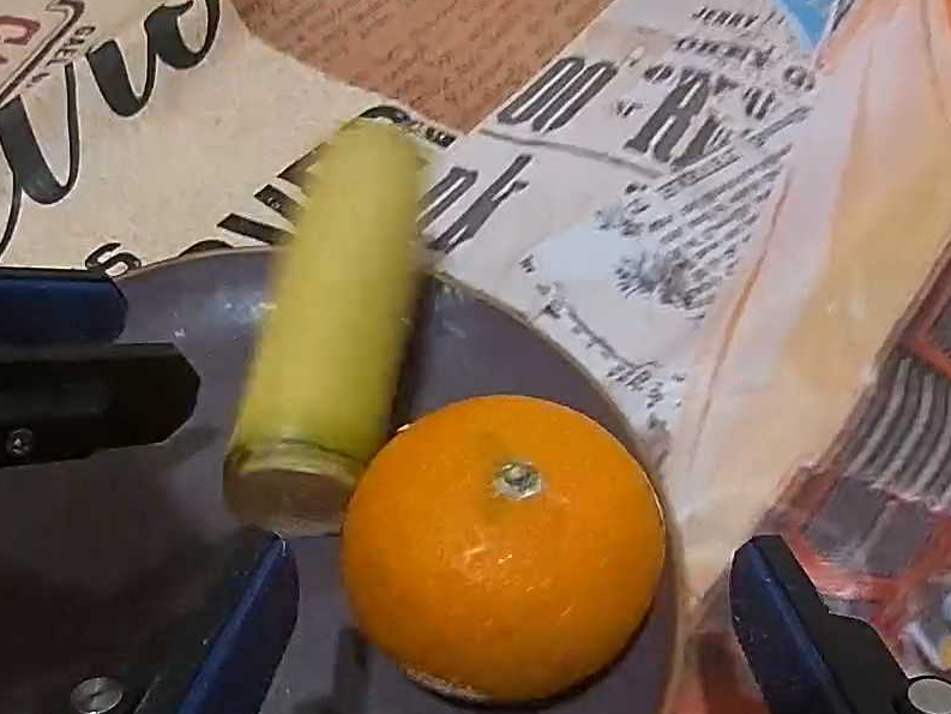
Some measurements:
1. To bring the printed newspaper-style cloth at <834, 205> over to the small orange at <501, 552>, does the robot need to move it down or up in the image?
down
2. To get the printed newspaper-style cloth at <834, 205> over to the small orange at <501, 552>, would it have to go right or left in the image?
left
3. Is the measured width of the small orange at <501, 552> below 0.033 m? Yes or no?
No
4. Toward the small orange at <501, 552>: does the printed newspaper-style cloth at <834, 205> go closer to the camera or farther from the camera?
closer
